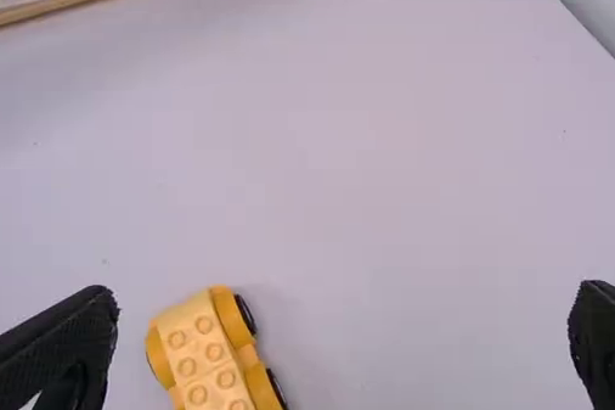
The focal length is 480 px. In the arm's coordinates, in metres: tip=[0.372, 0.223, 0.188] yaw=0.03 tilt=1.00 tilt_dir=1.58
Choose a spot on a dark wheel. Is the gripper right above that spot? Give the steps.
Dark wheel: pixel (243, 309)
Where the gripper would land: (340, 388)
Gap right in the picture ~ -0.059 m
Gap up in the picture ~ 0.042 m
Picture right, in the arm's axes = (cos(yaw), sin(yaw)) = (cos(0.03), sin(0.03)) = (1.000, 0.030)
Picture up, in the arm's axes = (-sin(yaw), cos(yaw)) = (-0.030, 1.000)
Move = gap right * picture right + gap up * picture up = -0.059 * (1.000, 0.030) + 0.042 * (-0.030, 1.000) = (-0.060, 0.040) m
Target = tip + move = (0.372, 0.223) + (-0.060, 0.040) = (0.312, 0.263) m
Length of the move = sqrt((-0.060)**2 + 0.040**2) = 0.072 m
Lined up (within 0.02 m)? 0.072 >= 0.02, so no
